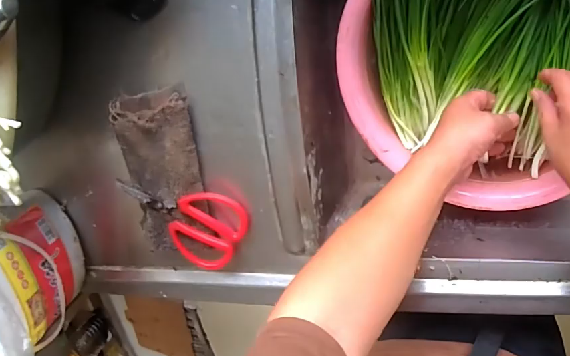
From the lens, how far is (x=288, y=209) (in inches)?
17.18

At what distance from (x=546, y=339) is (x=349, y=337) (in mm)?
383

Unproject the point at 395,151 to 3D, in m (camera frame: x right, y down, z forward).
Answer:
(0.127, -0.031, 0.469)

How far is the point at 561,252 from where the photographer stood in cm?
36.7

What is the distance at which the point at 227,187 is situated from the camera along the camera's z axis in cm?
45.9

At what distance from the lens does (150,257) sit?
2.074ft

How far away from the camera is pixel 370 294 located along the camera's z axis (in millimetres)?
316

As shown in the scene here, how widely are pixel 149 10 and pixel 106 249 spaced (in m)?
0.39

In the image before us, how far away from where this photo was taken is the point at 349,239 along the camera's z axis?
0.33 m

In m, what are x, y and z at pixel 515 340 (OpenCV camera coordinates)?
(0.302, 0.213, 0.455)

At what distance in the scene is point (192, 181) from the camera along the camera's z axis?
450 mm

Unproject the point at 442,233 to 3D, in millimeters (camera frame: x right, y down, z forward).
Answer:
(188, 65, 466)

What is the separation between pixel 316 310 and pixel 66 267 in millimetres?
432

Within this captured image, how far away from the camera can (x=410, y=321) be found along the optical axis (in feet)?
1.78

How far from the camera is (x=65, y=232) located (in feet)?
1.80
